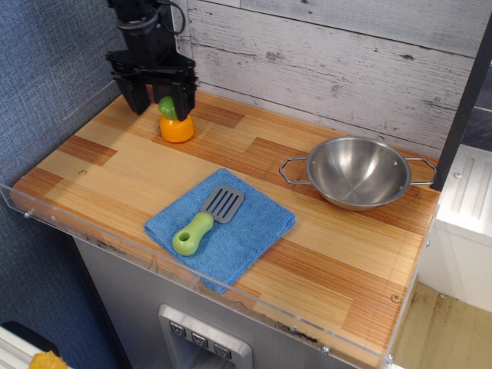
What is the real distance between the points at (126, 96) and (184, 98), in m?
0.07
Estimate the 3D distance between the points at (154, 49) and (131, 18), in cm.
3.7
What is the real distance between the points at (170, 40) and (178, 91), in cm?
5.5
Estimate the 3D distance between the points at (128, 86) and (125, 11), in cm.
8.7
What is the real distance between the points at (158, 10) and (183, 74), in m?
0.06
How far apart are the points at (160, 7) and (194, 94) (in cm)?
9.2
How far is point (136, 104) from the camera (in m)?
0.51
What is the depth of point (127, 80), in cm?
48.7
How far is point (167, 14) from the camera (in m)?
0.46
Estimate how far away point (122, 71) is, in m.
0.49
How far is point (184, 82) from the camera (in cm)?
46.7
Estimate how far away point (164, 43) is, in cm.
46.6
